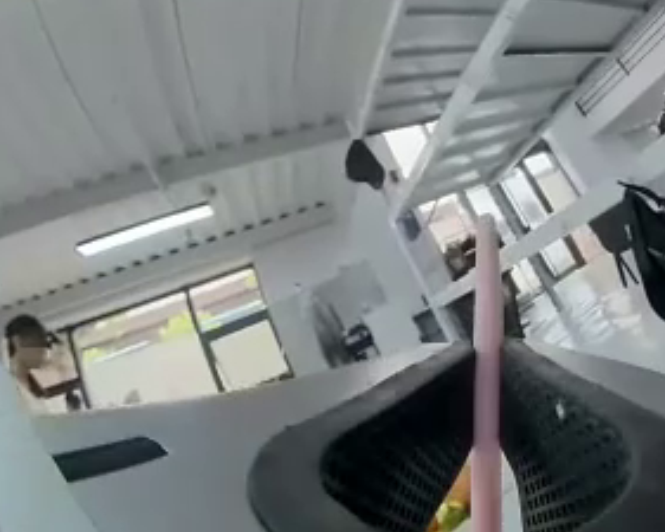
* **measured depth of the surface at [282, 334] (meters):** 4.55
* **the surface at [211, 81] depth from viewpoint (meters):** 2.32
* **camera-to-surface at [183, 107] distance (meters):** 2.47
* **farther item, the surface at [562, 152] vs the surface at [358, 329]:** surface at [562, 152]
